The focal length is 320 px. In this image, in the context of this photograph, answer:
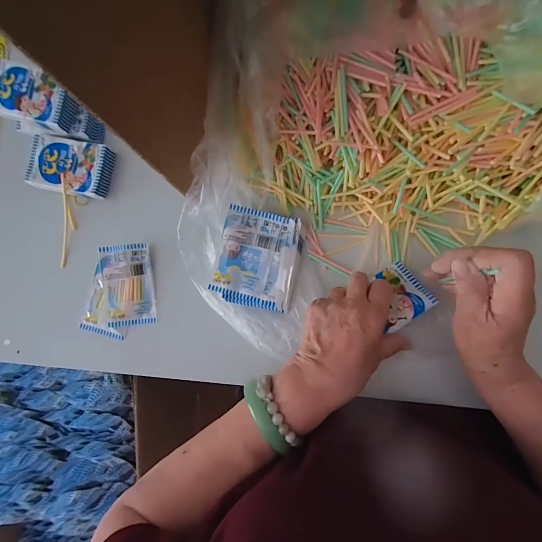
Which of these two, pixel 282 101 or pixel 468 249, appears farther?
pixel 282 101

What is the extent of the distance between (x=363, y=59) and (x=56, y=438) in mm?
693

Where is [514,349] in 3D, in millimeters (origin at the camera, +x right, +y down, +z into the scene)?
(207, 67, 269)

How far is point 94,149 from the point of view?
0.418 m

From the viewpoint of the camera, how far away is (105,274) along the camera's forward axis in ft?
1.334

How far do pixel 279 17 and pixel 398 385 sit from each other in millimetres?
401

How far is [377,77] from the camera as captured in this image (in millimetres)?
303

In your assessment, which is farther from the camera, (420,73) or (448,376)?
(448,376)

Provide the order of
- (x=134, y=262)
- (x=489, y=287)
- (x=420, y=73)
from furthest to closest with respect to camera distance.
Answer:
(x=134, y=262)
(x=420, y=73)
(x=489, y=287)

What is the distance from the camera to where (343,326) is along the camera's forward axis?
30.0 centimetres

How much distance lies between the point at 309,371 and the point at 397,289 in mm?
147

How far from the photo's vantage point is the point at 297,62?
32.4 centimetres

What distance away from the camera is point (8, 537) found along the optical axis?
21.68 inches

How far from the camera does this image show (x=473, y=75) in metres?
0.296

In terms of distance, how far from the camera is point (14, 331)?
0.456m

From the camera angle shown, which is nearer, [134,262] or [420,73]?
[420,73]

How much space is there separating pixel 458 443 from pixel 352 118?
33.6 cm

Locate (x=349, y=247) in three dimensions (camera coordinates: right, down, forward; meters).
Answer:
(0.092, -0.028, 0.370)

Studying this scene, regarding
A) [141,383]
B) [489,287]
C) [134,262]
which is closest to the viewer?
[489,287]

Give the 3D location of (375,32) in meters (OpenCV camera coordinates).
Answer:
(0.101, -0.230, 0.305)

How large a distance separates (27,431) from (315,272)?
549mm

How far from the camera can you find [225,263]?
375 millimetres

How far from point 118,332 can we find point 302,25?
408 millimetres
